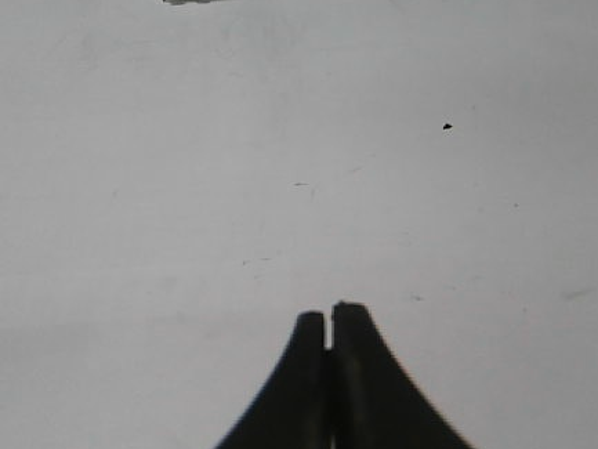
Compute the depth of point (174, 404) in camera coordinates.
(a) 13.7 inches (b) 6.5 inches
a
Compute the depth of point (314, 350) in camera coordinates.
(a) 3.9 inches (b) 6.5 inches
a
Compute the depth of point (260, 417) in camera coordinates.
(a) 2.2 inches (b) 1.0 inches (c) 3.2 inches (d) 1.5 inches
c
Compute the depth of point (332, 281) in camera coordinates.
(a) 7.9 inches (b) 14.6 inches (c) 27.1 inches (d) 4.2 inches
b
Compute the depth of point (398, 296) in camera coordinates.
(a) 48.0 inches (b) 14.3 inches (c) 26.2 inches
b
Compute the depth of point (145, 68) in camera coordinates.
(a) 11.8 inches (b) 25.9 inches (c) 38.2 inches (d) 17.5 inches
d
